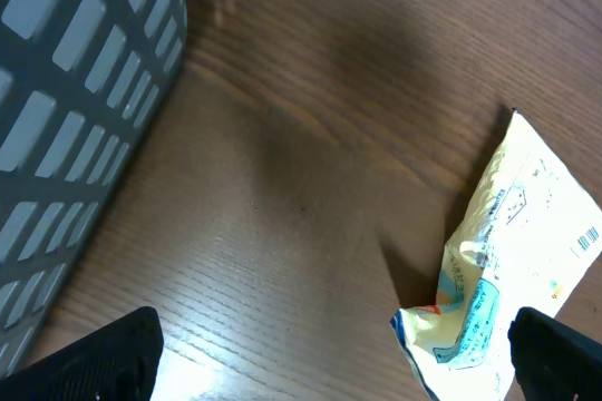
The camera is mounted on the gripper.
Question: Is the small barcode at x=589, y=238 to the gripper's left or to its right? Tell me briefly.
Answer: Going by the photo, right.

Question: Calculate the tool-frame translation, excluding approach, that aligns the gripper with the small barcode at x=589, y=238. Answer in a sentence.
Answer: It's 19.0 cm right and 7.0 cm down in the gripper's frame.

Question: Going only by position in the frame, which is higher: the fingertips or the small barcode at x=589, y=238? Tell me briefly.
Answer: In the frame, the small barcode at x=589, y=238 appears higher than the fingertips.

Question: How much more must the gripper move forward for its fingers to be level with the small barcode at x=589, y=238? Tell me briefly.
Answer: Roughly 15.6 cm.

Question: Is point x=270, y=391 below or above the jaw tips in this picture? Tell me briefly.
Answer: In the picture, point x=270, y=391 is below the jaw tips.

